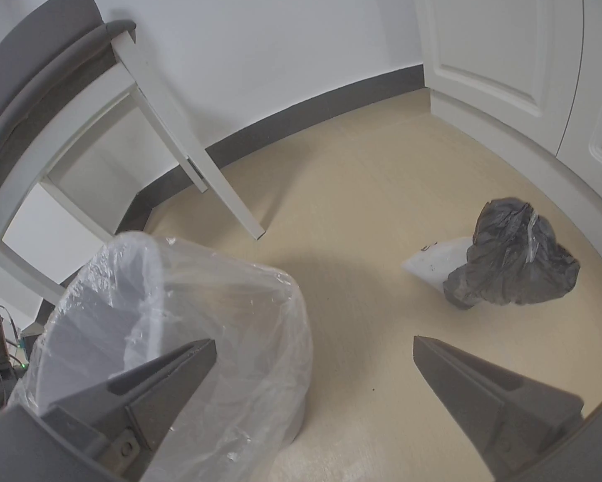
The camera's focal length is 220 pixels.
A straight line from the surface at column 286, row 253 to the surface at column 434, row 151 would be 0.404 m long.
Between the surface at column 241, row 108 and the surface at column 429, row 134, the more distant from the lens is the surface at column 241, row 108.
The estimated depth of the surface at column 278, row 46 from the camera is 0.495 m.
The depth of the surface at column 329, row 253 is 0.367 m.
